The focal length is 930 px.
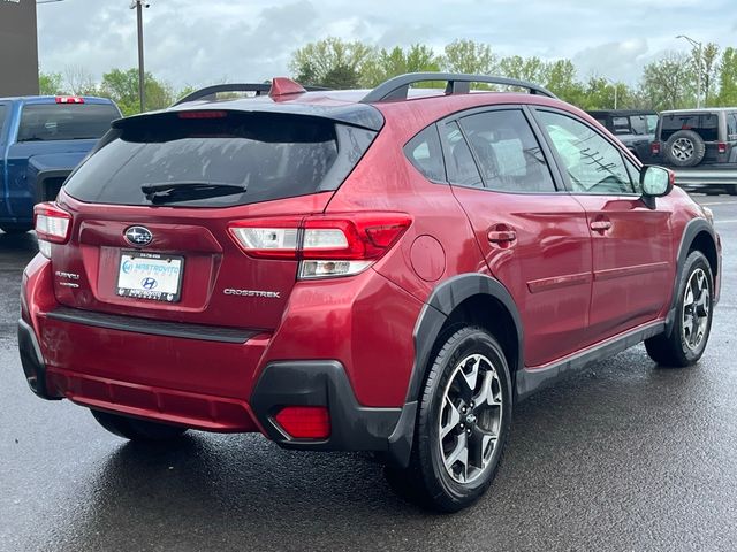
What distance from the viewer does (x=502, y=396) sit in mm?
3844

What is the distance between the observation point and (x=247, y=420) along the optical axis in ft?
10.6

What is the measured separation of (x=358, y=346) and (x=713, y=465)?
6.48ft

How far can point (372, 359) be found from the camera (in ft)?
10.5

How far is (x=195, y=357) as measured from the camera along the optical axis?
3.23m

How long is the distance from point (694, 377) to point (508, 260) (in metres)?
2.42

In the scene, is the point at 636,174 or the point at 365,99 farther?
the point at 636,174

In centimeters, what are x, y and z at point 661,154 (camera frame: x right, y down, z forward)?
(674, -279, 2147)

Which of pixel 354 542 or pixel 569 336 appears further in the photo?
pixel 569 336

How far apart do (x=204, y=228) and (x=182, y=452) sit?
150 cm

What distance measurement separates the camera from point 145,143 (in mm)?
3729

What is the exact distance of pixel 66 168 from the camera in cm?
1076

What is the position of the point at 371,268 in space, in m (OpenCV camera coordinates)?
(0.01, -0.03, 3.17)

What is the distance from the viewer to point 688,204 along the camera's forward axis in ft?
18.6

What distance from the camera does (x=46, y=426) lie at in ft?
15.5

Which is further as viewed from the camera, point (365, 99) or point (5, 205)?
point (5, 205)

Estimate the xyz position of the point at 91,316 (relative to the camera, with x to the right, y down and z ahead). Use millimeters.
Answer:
(-1042, 154, 3510)

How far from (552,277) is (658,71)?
7807 cm

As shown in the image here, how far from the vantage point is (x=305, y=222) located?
10.3 feet

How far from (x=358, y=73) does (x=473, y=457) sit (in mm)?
72962

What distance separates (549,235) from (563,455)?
1.03 m

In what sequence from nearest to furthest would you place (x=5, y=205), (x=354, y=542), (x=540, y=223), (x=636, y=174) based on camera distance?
1. (x=354, y=542)
2. (x=540, y=223)
3. (x=636, y=174)
4. (x=5, y=205)

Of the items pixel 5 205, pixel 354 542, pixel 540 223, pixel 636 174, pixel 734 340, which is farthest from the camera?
pixel 5 205
